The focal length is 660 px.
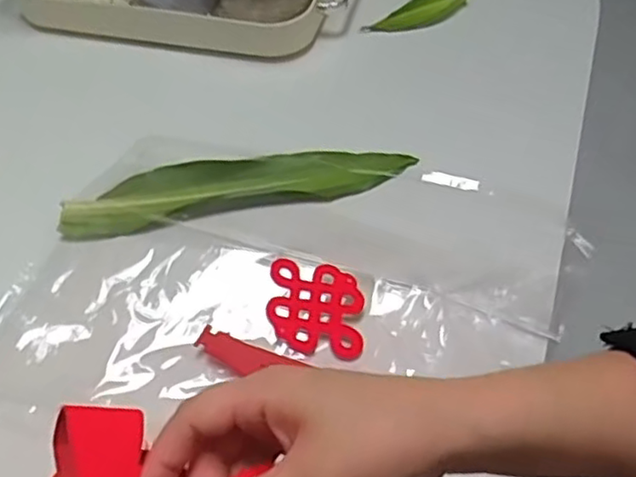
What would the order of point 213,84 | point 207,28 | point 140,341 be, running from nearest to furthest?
point 140,341 → point 207,28 → point 213,84

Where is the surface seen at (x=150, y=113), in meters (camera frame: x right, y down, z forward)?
(-0.194, -0.144, 0.761)

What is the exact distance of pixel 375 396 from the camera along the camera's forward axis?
0.25m

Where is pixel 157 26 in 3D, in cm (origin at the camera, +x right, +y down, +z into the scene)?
(-15.7, -20.8, 64.7)

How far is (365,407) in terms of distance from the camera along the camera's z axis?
250mm

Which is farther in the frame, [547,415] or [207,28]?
[207,28]

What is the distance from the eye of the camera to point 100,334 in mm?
454

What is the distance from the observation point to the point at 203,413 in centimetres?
26.5

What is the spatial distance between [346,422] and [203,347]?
0.20 m

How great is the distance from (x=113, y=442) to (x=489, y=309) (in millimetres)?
269

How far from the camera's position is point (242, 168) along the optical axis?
525mm

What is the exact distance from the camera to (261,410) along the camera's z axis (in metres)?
0.26

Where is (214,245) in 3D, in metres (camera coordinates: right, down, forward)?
(-0.076, 0.005, 0.489)

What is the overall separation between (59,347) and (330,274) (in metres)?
0.19

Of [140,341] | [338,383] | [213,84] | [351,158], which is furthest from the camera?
[213,84]

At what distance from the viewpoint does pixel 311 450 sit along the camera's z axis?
24.8 cm

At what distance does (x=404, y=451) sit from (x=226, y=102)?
549mm

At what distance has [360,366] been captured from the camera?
1.422ft

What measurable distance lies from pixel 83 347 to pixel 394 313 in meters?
0.21

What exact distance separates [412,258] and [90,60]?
0.45 metres

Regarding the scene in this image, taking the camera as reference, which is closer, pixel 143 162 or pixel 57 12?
pixel 143 162

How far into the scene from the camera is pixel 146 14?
0.64 meters

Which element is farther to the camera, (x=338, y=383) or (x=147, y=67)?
(x=147, y=67)
